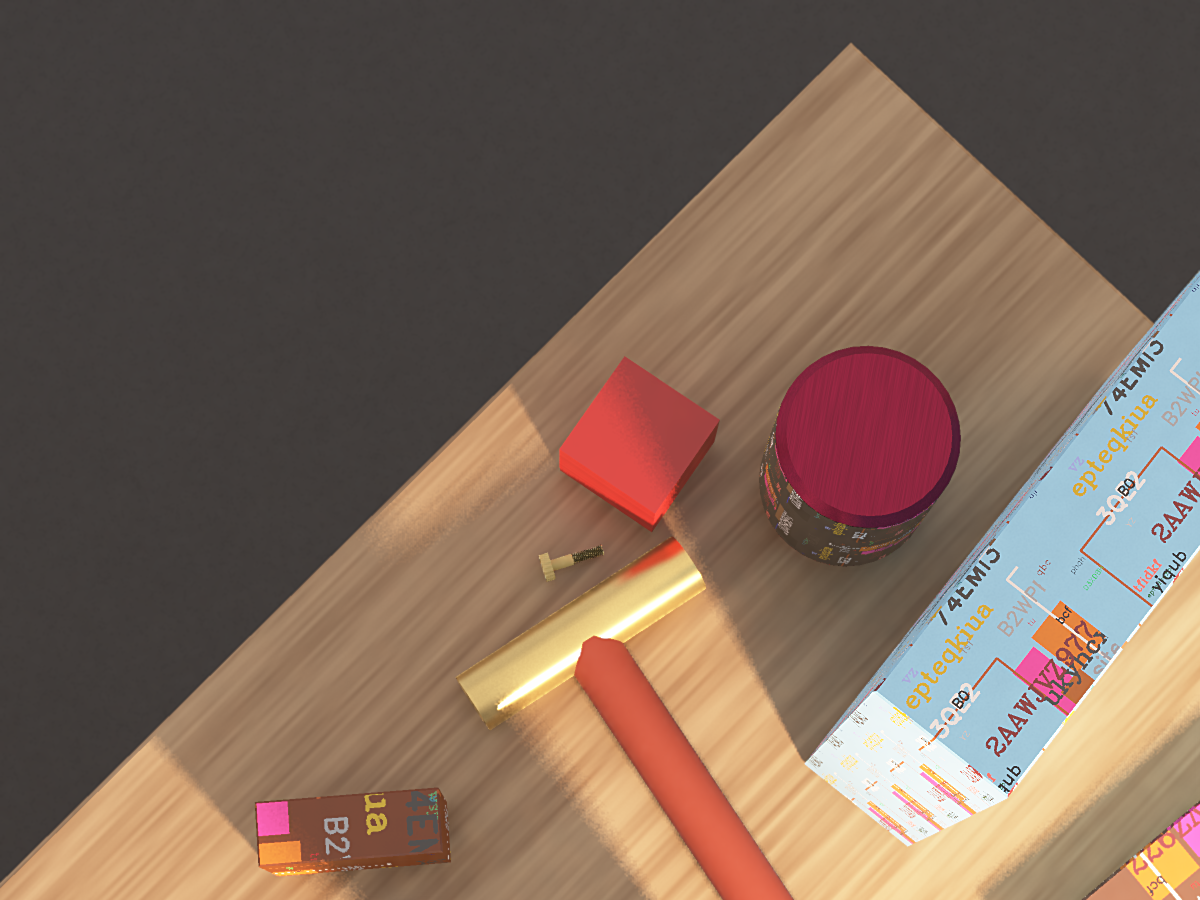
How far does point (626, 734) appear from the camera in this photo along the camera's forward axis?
3.995ft

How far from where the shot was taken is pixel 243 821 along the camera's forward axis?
4.039 ft

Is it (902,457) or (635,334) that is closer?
(902,457)

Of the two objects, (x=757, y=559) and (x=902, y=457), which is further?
(x=757, y=559)

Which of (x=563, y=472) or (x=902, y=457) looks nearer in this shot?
(x=902, y=457)

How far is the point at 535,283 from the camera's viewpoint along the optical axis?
2.232m

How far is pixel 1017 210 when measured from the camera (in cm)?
128.6

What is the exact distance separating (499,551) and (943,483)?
20.9 cm

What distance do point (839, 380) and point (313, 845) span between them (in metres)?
0.278

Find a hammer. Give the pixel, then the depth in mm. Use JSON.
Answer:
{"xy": [631, 707], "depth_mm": 1216}

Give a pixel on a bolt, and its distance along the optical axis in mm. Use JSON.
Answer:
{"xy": [566, 561], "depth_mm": 1245}

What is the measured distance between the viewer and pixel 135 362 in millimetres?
2217

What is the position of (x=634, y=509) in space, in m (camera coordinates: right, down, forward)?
(0.015, 0.025, 1.231)

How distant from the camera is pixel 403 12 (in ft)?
7.456

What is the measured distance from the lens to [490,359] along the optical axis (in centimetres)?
222.0

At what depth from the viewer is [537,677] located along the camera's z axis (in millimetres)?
1219

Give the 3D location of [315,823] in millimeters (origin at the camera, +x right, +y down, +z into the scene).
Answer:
(-113, 148, 1149)

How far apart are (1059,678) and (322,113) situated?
4.561ft

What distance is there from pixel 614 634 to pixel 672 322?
5.70 inches
